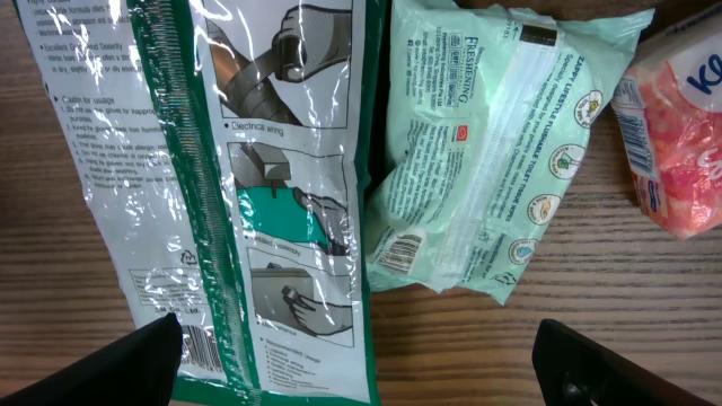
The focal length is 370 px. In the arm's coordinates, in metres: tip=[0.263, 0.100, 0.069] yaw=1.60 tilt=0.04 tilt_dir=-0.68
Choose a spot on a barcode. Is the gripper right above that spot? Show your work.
Barcode: pixel (399, 254)
Where the gripper would land: (360, 243)
Error right in the picture ≈ 0.016 m
Error up in the picture ≈ -0.011 m
Picture right, in the arm's axes = (cos(yaw), sin(yaw)) = (cos(1.60), sin(1.60)) = (-0.029, 1.000)
Picture up, in the arm's axes = (-sin(yaw), cos(yaw)) = (-1.000, -0.029)
Move = error right × picture right + error up × picture up = 0.016 × (-0.029, 1.000) + (-0.011) × (-1.000, -0.029) = (0.011, 0.016) m
Target = tip + move = (0.263, 0.100) + (0.011, 0.016) = (0.274, 0.116) m
Length of the move = √(0.011² + 0.016²) = 0.019 m
Lined up (within 0.02 m)? 0.019 < 0.02, so yes
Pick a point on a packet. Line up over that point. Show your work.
Packet: pixel (668, 95)
Where the gripper would land: (360, 243)
Error right in the picture ≈ 0.100 m
Error up in the picture ≈ 0.053 m
Picture right, in the arm's axes = (cos(yaw), sin(yaw)) = (cos(1.60), sin(1.60)) = (-0.029, 1.000)
Picture up, in the arm's axes = (-sin(yaw), cos(yaw)) = (-1.000, -0.029)
Move = error right × picture right + error up × picture up = 0.100 × (-0.029, 1.000) + 0.053 × (-1.000, -0.029) = (-0.056, 0.098) m
Target = tip + move = (0.263, 0.100) + (-0.056, 0.098) = (0.207, 0.198) m
Length of the move = √((-0.056)² + 0.098²) = 0.113 m
Lined up to begin with (within 0.02 m)? 0.113 ≥ 0.02, so no
